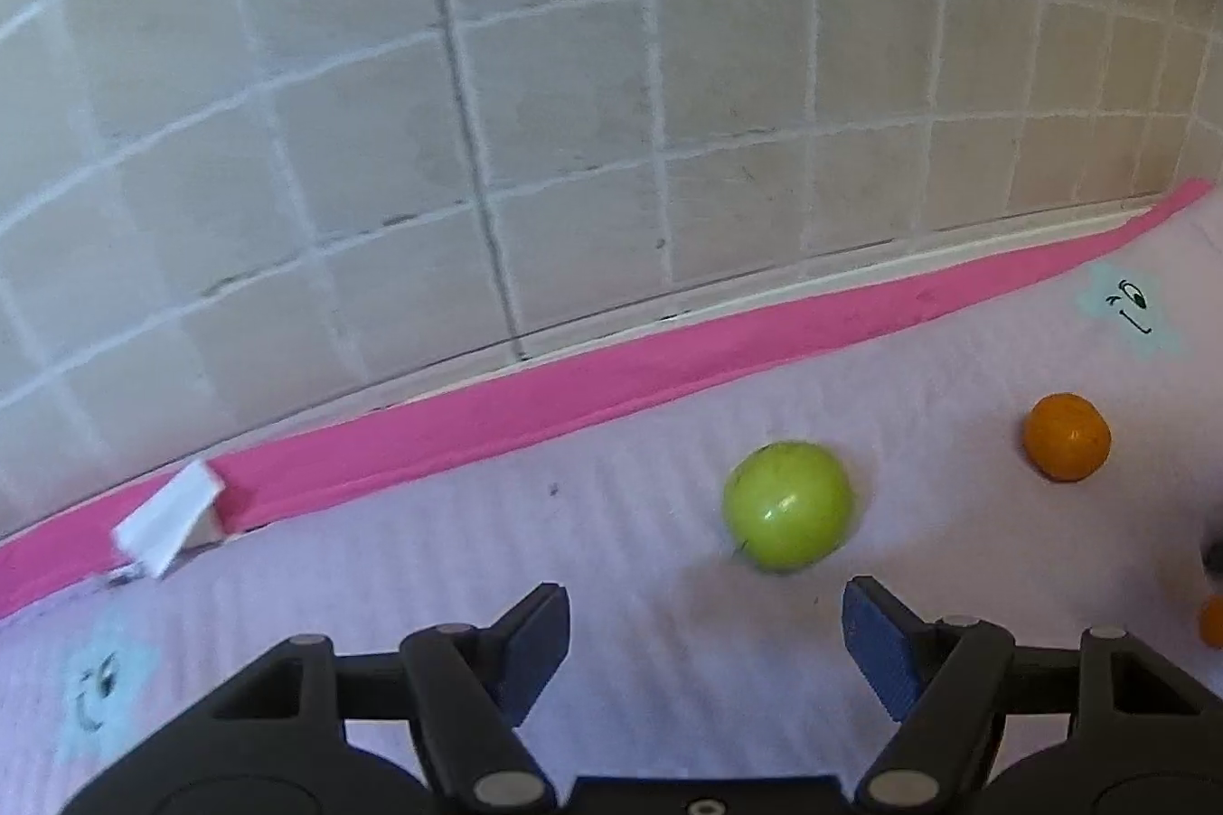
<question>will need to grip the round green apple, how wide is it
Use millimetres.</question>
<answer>It measures about 48 millimeters.</answer>
